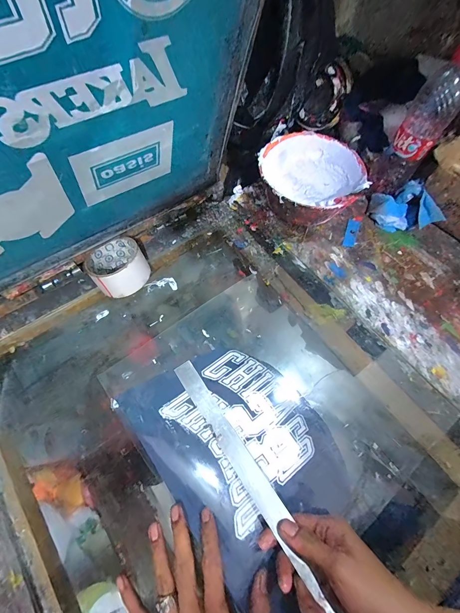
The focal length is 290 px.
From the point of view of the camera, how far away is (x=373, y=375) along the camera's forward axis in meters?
0.41

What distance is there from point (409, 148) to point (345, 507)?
1.715ft

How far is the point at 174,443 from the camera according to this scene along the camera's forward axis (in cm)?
35.3

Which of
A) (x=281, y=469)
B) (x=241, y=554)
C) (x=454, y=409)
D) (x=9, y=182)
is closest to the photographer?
(x=9, y=182)

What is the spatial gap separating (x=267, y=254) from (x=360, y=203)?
0.23 meters

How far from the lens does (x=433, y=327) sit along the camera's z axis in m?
0.44

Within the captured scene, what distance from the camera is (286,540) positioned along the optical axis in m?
0.29

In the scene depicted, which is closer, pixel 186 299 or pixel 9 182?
pixel 9 182

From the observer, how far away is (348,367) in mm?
412

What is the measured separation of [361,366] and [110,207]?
16.03 inches

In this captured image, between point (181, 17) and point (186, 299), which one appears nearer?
point (181, 17)

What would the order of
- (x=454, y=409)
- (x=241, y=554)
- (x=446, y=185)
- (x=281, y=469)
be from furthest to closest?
(x=446, y=185), (x=454, y=409), (x=281, y=469), (x=241, y=554)

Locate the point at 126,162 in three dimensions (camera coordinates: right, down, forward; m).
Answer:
(-0.112, -0.157, 0.311)

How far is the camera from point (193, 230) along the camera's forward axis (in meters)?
0.52

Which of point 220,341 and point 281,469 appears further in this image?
point 220,341

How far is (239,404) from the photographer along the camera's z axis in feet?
1.24

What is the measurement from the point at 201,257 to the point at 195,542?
1.244ft

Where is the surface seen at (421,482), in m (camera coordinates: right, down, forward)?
(0.233, 0.215, 0.349)

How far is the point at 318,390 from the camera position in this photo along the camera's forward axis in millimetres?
392

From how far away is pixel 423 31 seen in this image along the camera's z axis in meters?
0.53

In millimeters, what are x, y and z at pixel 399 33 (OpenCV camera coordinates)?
(329, -531, 557)

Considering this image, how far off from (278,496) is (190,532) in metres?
0.10

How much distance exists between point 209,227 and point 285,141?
20.2 cm
